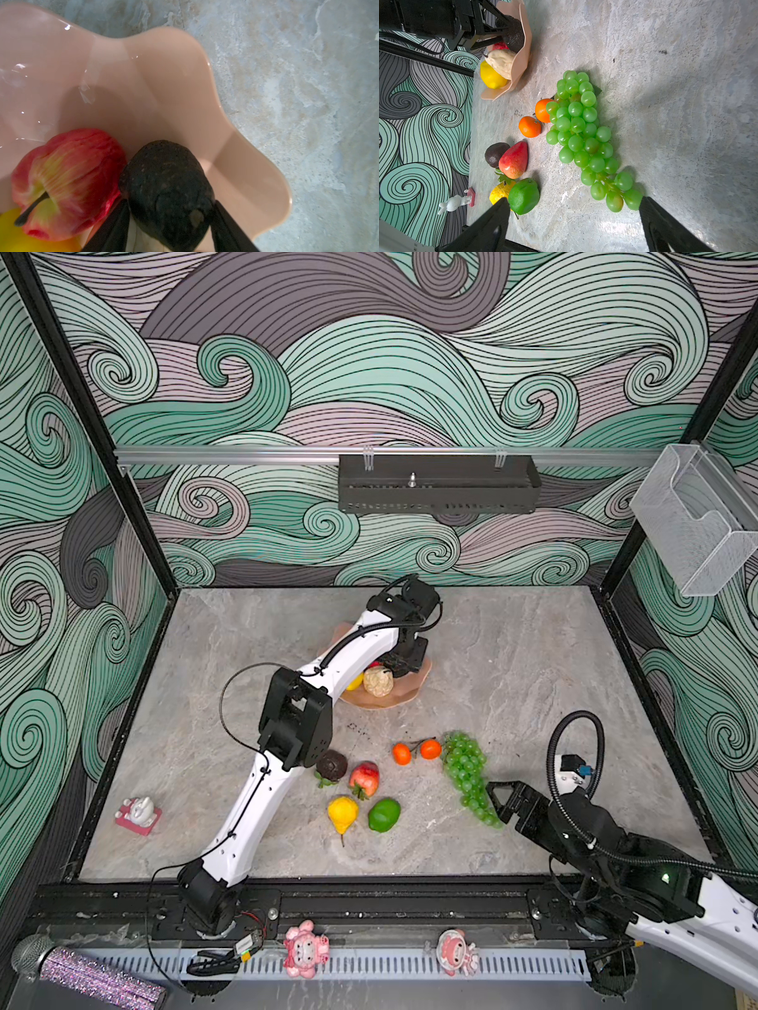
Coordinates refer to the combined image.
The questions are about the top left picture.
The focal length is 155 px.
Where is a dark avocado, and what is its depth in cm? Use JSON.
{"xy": [166, 186], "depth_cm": 7.6}
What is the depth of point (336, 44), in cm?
14.2
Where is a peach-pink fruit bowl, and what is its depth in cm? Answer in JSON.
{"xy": [166, 72], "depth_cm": 9.8}
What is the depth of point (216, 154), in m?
0.11
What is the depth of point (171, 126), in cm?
12.8
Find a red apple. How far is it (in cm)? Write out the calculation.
Pixel: (65, 179)
Edge pixels: (43, 145), (93, 225)
Size in the image = √((93 - 43)² + (225 - 145)²) = 94 px
Actual size ≈ 5.4 cm
Depth = focal length · actual size / size in the image = 155 · 5.4 / 94 = 8.9 cm
